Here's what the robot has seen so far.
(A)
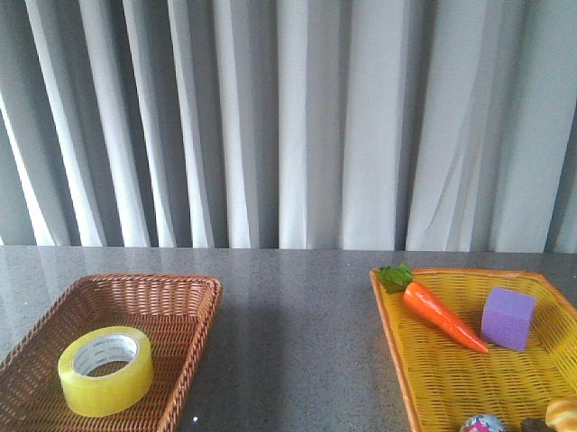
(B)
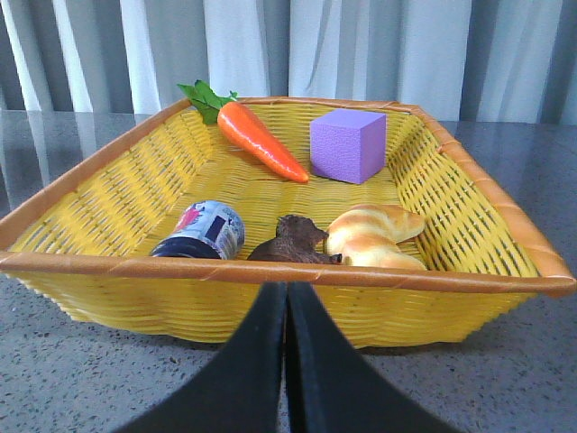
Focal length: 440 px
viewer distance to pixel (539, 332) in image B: 10.8 inches
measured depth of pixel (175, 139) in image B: 18.1 inches
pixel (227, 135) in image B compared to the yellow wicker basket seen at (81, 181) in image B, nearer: the yellow wicker basket seen at (81, 181) in image B
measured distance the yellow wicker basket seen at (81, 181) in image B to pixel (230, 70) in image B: 18.3 inches
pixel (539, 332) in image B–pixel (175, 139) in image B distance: 14.1 inches
